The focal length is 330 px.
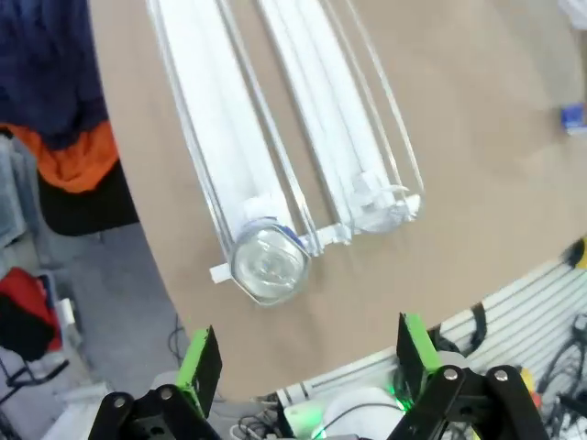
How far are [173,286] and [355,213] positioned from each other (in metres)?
0.215

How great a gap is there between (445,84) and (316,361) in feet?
1.236

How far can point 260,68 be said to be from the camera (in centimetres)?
32.9

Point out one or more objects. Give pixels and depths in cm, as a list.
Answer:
- dispenser (221,120): 32.8 cm
- end can (268,268): 21.4 cm

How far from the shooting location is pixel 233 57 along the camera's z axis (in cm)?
32.1

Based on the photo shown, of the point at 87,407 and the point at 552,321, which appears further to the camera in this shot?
the point at 87,407

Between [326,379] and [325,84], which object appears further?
[326,379]

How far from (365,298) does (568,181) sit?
38.4 centimetres

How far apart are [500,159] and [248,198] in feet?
1.079

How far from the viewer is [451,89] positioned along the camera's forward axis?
360 mm

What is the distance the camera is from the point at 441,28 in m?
0.349

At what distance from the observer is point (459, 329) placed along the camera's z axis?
557mm

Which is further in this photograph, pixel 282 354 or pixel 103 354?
pixel 103 354

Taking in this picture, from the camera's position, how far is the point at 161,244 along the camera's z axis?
0.340m

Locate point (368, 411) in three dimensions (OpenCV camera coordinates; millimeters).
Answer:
(110, 281, 479)

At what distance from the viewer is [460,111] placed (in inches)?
14.34

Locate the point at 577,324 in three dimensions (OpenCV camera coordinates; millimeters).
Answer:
(678, 215, 587)

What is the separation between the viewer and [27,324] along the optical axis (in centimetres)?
93.5
